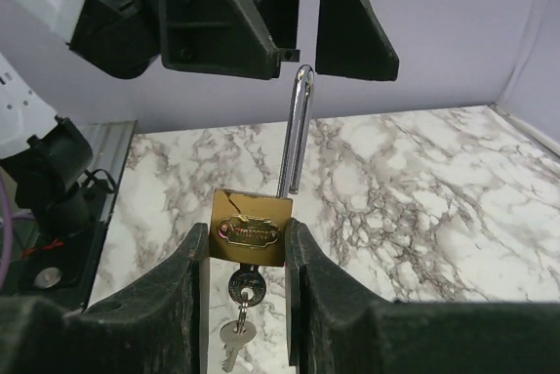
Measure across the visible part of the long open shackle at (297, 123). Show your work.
True size ≈ 5.2 cm
Endpoints: (287, 196), (307, 64)
Size in the image = √((307 - 287)² + (196 - 64)²) = 134 px
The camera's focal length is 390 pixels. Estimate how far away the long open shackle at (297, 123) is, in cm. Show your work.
Depth = focal length × true size / size in the image = 390 × 5.2 / 134 = 15.1 cm
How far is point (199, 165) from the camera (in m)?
0.630
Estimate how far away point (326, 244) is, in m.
0.487
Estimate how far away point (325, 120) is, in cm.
73.7
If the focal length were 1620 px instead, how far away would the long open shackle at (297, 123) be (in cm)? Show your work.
Depth = focal length × true size / size in the image = 1620 × 5.2 / 134 = 62.9 cm
